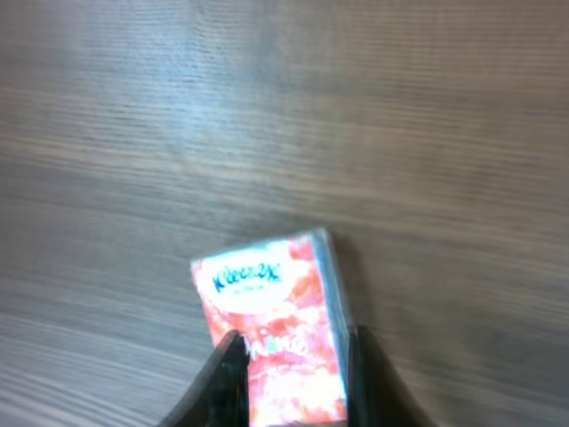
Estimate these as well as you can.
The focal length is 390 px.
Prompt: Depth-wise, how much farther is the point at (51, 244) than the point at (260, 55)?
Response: 44 millimetres

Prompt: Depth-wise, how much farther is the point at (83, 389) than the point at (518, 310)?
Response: 72 millimetres

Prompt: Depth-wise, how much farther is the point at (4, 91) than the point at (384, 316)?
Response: 56 millimetres

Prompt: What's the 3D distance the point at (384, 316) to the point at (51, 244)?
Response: 179 millimetres

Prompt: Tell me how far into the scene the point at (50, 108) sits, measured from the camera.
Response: 208 millimetres

